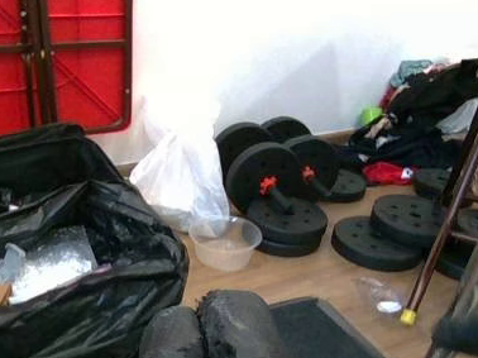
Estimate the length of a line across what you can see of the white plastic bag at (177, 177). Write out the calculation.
Physical size: about 36.5 cm
Endpoints: (169, 95), (183, 231)
Apparent size = sqrt((183 - 169)^2 + (231 - 95)^2) = 137 px
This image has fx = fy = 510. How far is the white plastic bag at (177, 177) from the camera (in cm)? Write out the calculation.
Distance from the camera = focal length * physical size / apparent size = 510 * 36.5 / 137 = 135.9 cm
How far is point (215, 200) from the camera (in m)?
1.247
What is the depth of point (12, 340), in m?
0.702
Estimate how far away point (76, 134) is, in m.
1.002
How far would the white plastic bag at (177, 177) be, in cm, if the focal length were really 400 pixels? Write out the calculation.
Distance from the camera = focal length * physical size / apparent size = 400 * 36.5 / 137 = 106.6 cm
